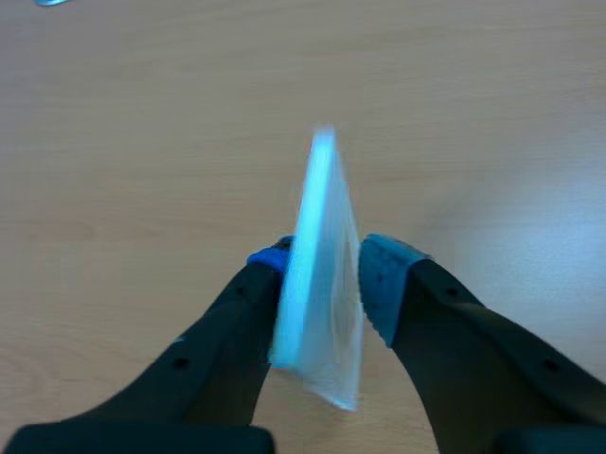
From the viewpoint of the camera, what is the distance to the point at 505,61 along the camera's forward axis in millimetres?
238

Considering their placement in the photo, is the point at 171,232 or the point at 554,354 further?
the point at 171,232

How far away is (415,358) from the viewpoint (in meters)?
0.113

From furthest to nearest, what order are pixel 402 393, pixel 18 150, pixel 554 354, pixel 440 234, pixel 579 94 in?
pixel 18 150, pixel 579 94, pixel 440 234, pixel 402 393, pixel 554 354

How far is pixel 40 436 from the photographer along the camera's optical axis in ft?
0.186

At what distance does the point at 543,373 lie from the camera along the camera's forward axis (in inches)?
2.81

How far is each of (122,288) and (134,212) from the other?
0.051 meters

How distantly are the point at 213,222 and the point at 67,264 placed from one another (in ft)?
0.321

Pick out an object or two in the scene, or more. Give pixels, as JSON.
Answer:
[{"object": "white leaf card", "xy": [322, 188]}]

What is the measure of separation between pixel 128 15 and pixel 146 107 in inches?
5.75

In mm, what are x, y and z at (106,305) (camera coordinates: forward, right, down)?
(212, -114, 41)

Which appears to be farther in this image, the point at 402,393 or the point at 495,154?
the point at 495,154

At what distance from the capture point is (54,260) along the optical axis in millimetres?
234

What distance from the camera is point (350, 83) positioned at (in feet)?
0.831

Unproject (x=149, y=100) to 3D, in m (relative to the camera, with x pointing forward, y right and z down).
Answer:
(0.286, -0.121, -0.103)

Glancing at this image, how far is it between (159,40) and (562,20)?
0.312m

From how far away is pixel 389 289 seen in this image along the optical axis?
123 mm

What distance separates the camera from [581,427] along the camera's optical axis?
5.8cm
